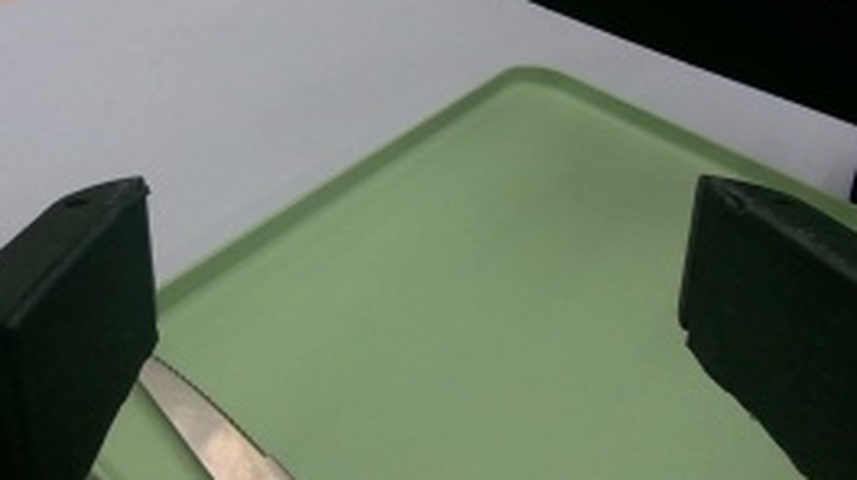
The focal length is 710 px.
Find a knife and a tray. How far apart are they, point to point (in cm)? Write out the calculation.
Knife: pixel (232, 458), depth ≈ 23.6 cm
Tray: pixel (521, 248), depth ≈ 35.4 cm
Gap in the image plane ≈ 13.6 cm
Depth gap = 35.4 - 23.6 = 11.8 cm
Total distance = √(gap in the image plane² + depth gap²) = √(13.6² + 11.8²) = 18.0 cm
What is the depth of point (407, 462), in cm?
24.8
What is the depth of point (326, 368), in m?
0.28
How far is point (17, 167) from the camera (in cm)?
34.5
